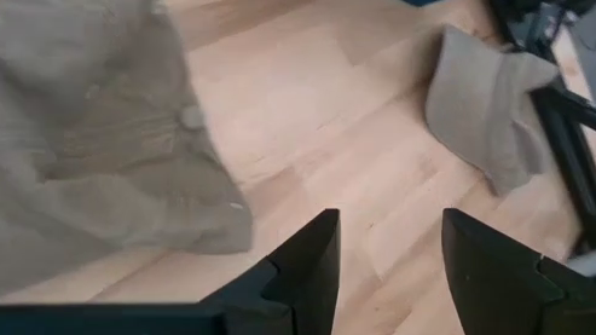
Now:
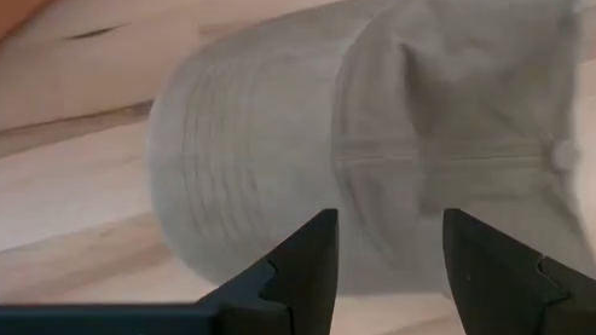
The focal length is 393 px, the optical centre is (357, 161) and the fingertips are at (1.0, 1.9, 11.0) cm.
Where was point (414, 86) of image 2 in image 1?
[15, 84]
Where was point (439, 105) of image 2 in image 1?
[53, 96]
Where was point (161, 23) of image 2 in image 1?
out of view
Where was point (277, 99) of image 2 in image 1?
out of view
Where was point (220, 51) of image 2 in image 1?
out of view
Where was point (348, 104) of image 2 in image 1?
out of view
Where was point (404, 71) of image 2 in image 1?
out of view
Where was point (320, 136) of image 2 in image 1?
out of view
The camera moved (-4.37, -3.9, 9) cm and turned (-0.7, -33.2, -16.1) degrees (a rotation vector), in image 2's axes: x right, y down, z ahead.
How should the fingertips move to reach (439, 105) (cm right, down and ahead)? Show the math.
Match in image 1: (53, 96)
Lens distortion: small
Without the rotation = (53, 96) rotated by (0.7, 33.2, 16.1) degrees = (346, 67)
Parallax in x = 346 - 439 = -93 px
Pixels from centre = 346 - 357 = -11 px
Depth = (focal length · move right - pixels from centre · move ahead) / parallax = (393 · (-4.37) - (-11) · 9) / (-93) = (-1717.41 - (-99)) / (-93) = -1618.41 / (-93) = 17.4 cm
Right of the camera = (x - centre x) · depth / focal length = (439 - 357) · 17.4 / 393 = 3.6 cm
Down from the camera = (y - centre y) · depth / focal length = (105 - 161) · 17.4 / 393 = -2.5 cm
From the fingertips = (right, down, depth) - fingertips = (3.6, -2.5, 17.4) - (1.0, 1.9, 11.0) = (2.6, -4.4, 6.4) cm
Between the fingers? no
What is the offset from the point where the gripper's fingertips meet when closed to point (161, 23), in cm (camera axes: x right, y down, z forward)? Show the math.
Match in image 1: out of view, so can't triangulate
Estimated depth ≈ 19.1 cm
Right of the camera = (x - centre x) · depth / focal length = (161 - 357) · 19.1 / 393 = -9.5 cm
Down from the camera = (y - centre y) · depth / focal length = (23 - 161) · 19.1 / 393 = -6.7 cm
From the fingertips = (right, down, depth) - fingertips = (-9.5, -6.7, 19.1) - (1.0, 1.9, 11.0) = (-10.5, -8.6, 8.1) cm
Between the fingers? no
